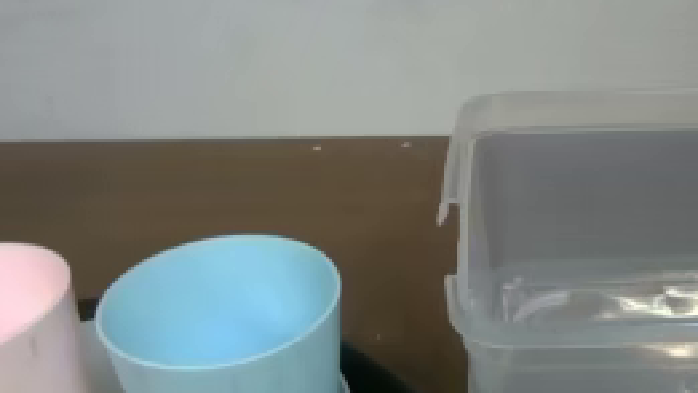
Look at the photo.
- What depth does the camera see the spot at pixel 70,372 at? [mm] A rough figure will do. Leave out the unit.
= 312
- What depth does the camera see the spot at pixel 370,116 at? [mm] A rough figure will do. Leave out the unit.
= 640
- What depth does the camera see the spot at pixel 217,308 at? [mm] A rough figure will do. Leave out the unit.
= 334
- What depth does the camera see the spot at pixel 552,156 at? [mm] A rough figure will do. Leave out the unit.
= 399
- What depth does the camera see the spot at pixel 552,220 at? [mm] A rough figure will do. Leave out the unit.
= 419
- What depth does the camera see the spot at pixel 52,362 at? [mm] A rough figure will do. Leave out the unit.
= 302
